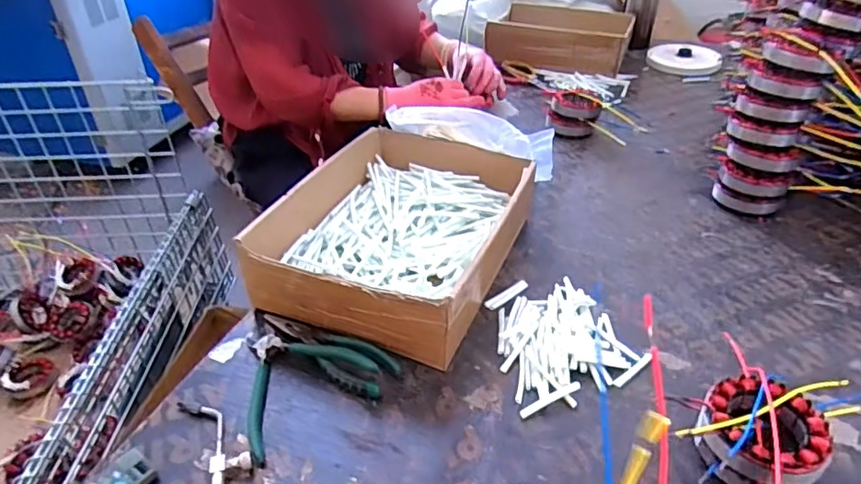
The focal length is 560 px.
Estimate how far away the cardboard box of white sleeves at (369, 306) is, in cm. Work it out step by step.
Edges: (239, 231), (478, 311)
Physical size ≈ 30.5 cm
Apparent size = √((478 - 239)² + (311 - 231)²) = 252 px
Distance = focal length × physical size / apparent size = 560 × 30.5 / 252 = 67.8 cm
